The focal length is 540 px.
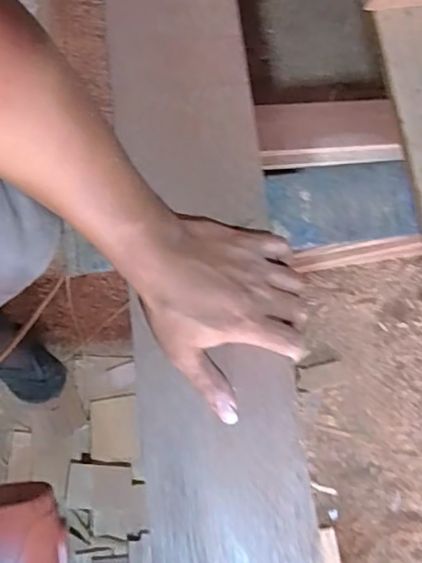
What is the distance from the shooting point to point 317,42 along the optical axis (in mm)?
1303

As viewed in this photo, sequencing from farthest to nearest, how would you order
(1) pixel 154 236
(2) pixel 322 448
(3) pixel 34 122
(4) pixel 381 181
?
(2) pixel 322 448 > (4) pixel 381 181 > (1) pixel 154 236 > (3) pixel 34 122

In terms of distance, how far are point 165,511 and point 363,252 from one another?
0.931 m

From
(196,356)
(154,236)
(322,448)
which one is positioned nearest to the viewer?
(154,236)

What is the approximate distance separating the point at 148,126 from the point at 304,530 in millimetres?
356

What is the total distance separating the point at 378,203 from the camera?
1.832ft

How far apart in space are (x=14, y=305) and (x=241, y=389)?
88.3 cm

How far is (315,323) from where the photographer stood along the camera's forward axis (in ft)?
4.284

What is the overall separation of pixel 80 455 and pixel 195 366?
856 mm

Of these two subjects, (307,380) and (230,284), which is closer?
(230,284)

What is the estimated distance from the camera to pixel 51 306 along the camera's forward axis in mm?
1271

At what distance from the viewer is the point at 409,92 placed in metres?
0.551

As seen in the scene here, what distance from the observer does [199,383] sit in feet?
1.477

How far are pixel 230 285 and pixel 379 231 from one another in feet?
0.672

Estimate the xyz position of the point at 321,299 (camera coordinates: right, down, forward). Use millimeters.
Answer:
(255, 30, 1307)

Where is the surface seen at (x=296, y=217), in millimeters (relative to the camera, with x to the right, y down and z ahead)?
(87, -70, 558)

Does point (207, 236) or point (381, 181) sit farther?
point (381, 181)

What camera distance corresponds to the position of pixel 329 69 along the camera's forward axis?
4.368 ft

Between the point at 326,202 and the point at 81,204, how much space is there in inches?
11.26

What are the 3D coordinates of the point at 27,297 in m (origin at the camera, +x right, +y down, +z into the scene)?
(-0.422, 0.030, 1.232)

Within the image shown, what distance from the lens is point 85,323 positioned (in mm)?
1260

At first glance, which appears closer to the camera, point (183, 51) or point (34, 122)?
point (34, 122)

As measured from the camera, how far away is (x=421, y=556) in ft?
4.133
